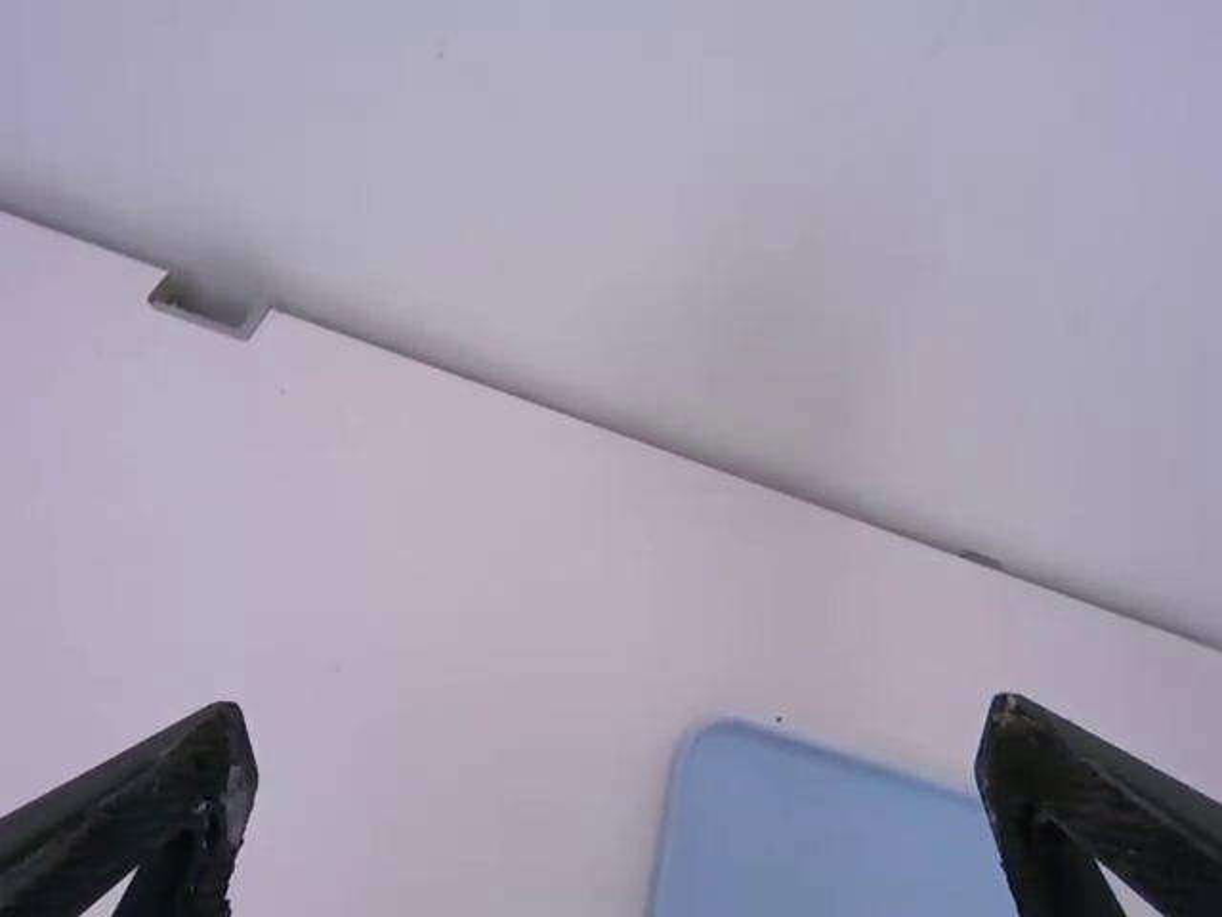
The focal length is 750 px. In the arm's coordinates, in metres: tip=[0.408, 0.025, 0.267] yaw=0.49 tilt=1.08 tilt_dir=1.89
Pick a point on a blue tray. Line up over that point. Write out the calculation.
Blue tray: pixel (821, 824)
Where the gripper would land: (416, 911)
Error right in the image ≈ 0.215 m
Error up in the image ≈ 0.045 m
Image right, in the arm's axes = (cos(yaw), sin(yaw)) = (cos(0.49), sin(0.49)) = (0.882, 0.471)
Image up, in the arm's axes = (-sin(yaw), cos(yaw)) = (-0.471, 0.882)
Move = error right · image right + error up · image up = 0.215 · (0.882, 0.471) + 0.045 · (-0.471, 0.882) = (0.168, 0.141) m
Target = tip + move = (0.408, 0.025) + (0.168, 0.141) = (0.576, 0.166) m
Distance to move = √(0.168² + 0.141²) = 0.219 m
Already lined up (within 0.02 m)? 0.219 ≥ 0.02, so no
